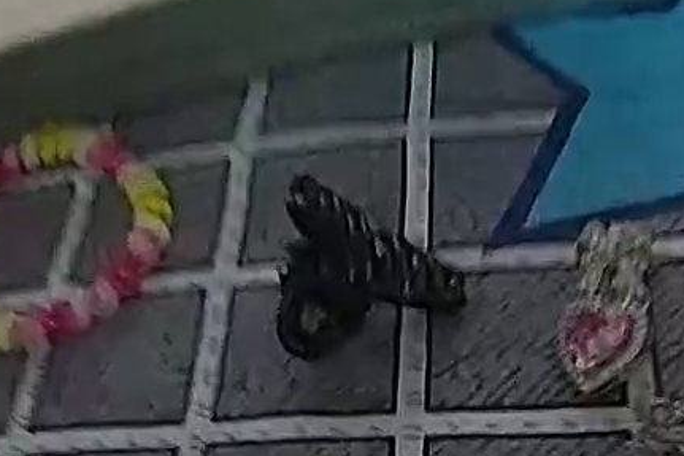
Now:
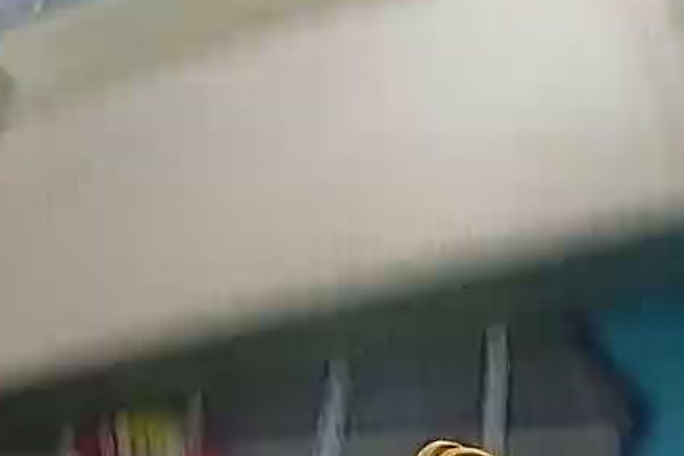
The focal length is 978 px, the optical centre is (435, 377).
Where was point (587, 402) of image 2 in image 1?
[515, 93]
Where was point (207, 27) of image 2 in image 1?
out of view
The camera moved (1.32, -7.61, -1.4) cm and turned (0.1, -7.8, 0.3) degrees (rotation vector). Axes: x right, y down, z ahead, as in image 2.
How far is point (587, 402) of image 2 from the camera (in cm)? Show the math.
Same point in image 1: (515, 93)
Lens distortion: too large to triangulate
Depth: about 23.9 cm
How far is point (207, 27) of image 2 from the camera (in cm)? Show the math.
Same point in image 1: out of view, so can't triangulate
Depth: about 37.8 cm
